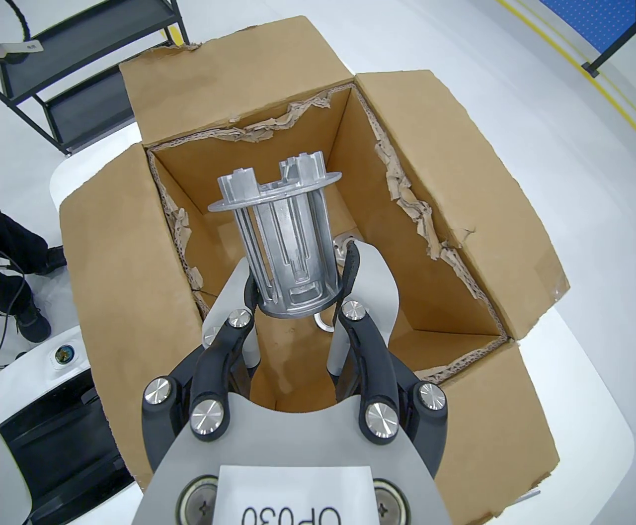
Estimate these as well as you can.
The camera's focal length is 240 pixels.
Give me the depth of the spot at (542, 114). 1.30 metres
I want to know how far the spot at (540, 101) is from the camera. 1.33 metres
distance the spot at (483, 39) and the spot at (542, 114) 0.67 metres
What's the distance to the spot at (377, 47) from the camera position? 1.36 metres
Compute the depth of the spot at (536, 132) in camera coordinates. 1.26 metres
